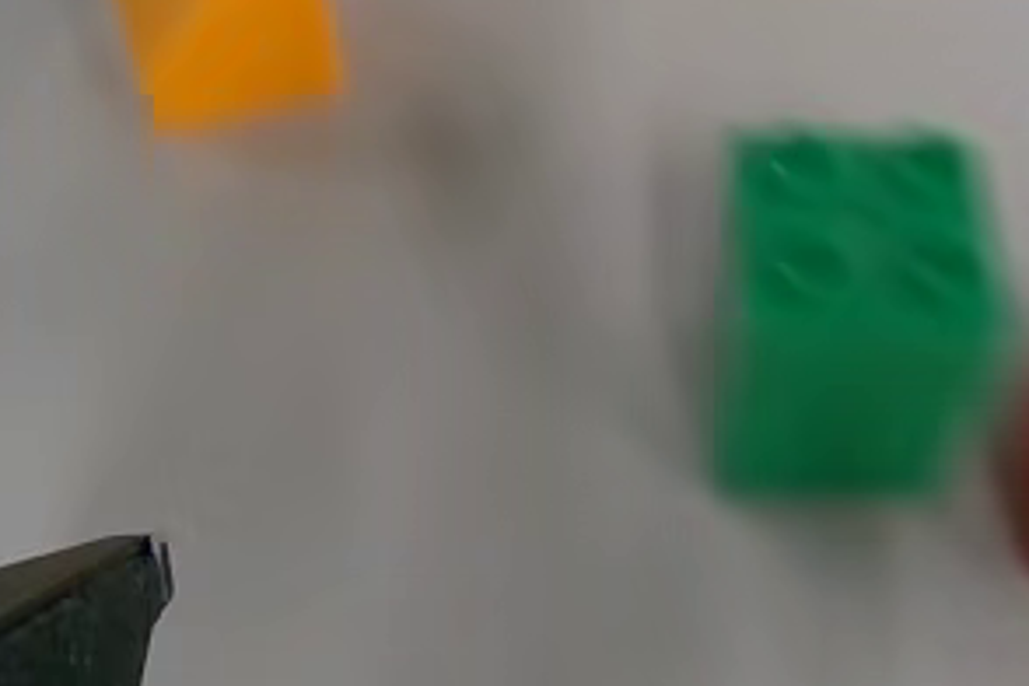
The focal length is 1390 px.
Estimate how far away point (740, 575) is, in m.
0.18
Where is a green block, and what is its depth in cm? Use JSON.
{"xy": [855, 302], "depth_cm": 16.5}
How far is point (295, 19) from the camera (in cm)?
21.6
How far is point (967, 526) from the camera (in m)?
0.18
